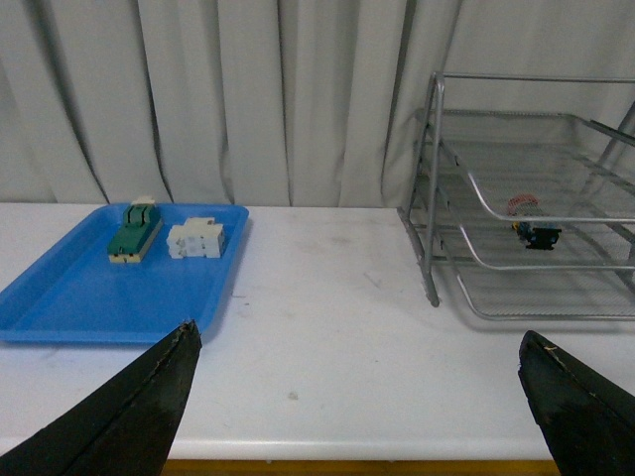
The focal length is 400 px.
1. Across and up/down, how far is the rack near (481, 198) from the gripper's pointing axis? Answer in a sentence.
To line the gripper up with the rack near (481, 198) in its own frame, it should move 15.2 cm right and 8.5 cm down.
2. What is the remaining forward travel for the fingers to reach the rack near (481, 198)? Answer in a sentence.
Counting only the direction the gripper points, the rack is ahead of the jaw tips by 27.8 cm.
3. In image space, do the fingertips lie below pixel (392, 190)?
Yes.
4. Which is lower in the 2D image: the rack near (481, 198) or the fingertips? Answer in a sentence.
The fingertips are lower in the 2D image.
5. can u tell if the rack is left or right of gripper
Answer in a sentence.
In the photo, the rack is found to the right of the gripper.
